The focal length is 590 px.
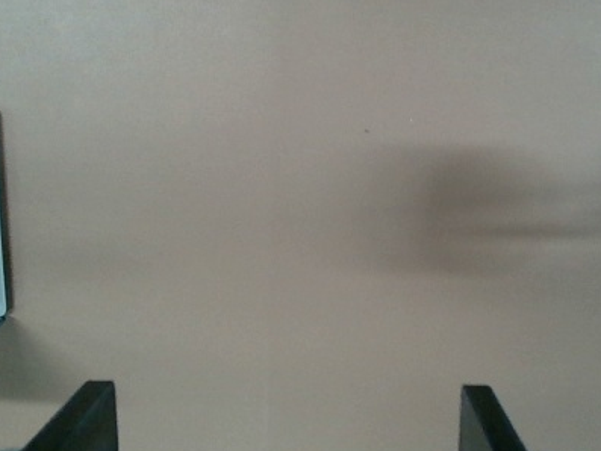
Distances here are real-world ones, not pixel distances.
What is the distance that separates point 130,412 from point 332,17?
1.471 feet

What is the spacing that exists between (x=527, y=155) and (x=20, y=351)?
1.784ft

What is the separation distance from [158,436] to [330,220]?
0.974ft

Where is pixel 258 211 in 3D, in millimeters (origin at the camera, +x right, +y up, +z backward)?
(-40, 14, -568)

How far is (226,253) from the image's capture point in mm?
581

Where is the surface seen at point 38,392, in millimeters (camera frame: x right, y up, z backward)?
(-272, -173, -635)

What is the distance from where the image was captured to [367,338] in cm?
59.2

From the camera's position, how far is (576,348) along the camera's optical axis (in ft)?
1.90

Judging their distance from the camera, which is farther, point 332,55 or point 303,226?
point 303,226

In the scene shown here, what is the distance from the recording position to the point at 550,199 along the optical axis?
54.3 centimetres

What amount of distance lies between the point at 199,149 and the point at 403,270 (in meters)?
0.23

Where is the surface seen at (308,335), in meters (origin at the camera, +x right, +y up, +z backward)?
(0.008, -0.109, -0.596)

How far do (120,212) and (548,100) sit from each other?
0.42 meters

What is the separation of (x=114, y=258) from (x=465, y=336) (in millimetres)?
356

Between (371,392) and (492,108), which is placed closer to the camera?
(492,108)

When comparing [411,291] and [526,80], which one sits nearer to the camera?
[526,80]

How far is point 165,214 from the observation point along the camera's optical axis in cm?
57.5

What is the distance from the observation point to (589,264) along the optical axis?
556 millimetres

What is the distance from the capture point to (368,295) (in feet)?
1.91

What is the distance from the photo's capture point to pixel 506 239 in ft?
1.82

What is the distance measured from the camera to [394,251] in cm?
56.7
